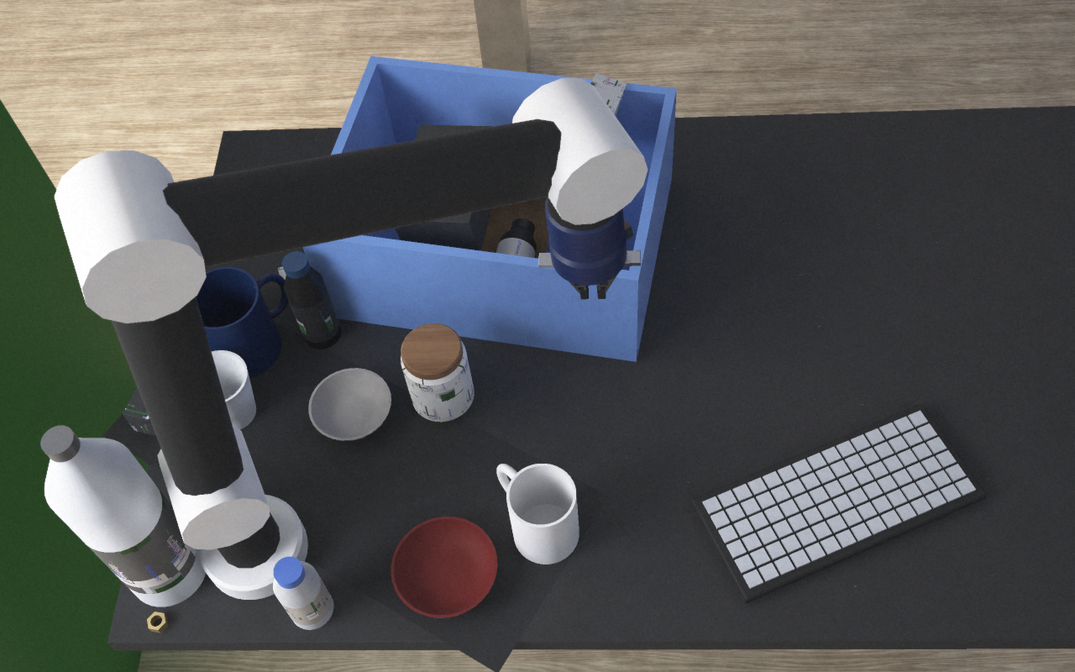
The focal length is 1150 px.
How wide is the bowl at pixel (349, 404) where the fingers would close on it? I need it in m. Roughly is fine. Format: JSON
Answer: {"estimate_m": 0.1}
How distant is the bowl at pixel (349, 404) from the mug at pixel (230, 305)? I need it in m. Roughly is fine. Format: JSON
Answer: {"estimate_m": 0.2}
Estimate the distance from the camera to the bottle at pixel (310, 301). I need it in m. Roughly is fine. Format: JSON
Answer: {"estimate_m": 1.4}
